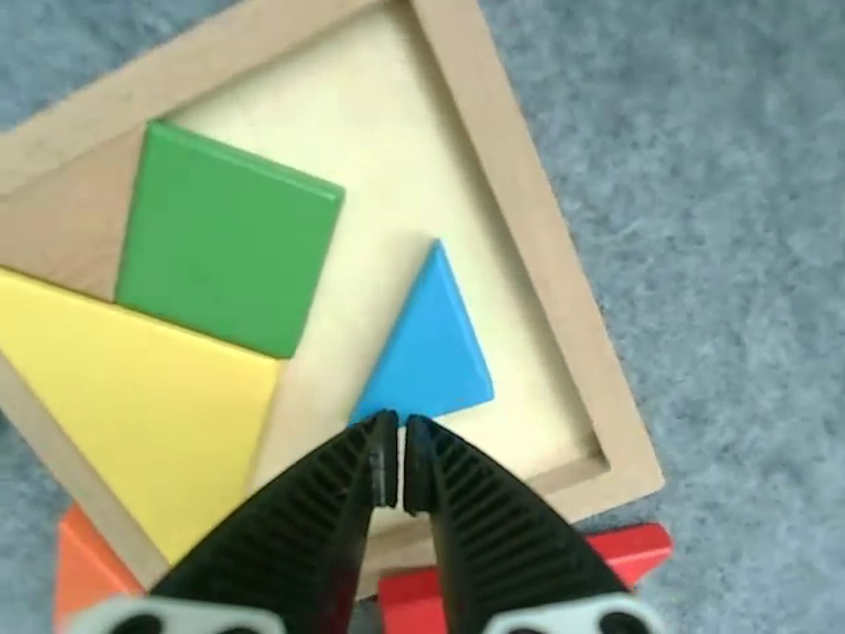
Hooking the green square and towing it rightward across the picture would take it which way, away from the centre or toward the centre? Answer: toward the centre
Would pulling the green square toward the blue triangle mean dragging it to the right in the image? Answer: yes
